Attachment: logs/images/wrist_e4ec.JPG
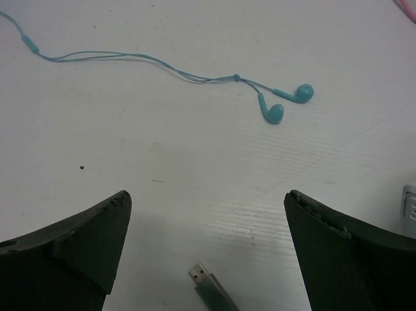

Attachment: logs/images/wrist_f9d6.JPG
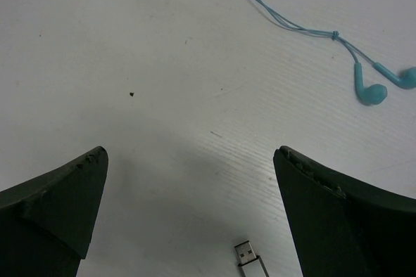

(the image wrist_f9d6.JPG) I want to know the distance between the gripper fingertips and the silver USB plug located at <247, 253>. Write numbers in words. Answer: ten centimetres
